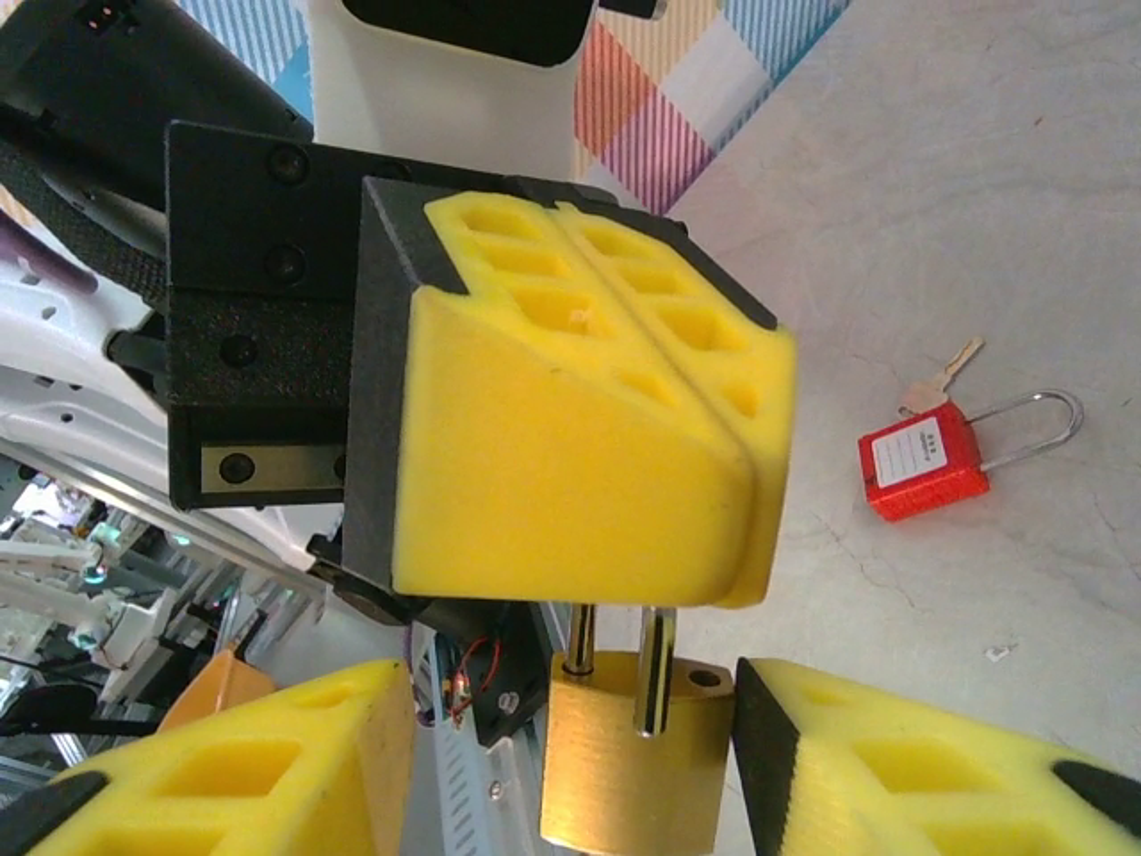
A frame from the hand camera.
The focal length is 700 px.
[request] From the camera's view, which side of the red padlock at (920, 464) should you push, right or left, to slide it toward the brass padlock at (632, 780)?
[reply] right
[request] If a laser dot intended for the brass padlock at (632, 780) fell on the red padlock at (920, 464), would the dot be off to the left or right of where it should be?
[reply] right
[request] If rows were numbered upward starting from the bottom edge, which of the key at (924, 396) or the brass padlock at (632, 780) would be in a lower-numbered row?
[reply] the brass padlock
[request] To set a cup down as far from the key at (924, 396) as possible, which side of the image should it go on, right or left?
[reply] left
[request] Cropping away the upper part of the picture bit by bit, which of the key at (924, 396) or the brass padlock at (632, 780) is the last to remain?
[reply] the brass padlock
